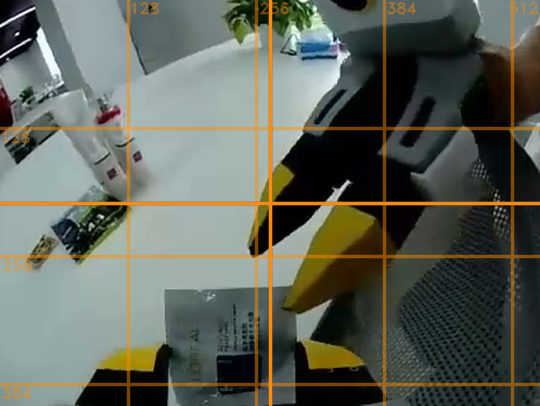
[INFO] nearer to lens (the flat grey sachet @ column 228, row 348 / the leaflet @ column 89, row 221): The flat grey sachet.
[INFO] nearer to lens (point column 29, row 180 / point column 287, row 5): Point column 29, row 180.
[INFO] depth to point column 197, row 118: 549mm.
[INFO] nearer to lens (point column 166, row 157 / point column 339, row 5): Point column 339, row 5.
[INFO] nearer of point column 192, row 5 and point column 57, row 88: Point column 192, row 5.
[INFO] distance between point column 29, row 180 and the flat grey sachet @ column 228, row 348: 797mm.
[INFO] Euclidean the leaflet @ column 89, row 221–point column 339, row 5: 413mm.
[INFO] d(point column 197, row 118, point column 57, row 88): 4614mm.
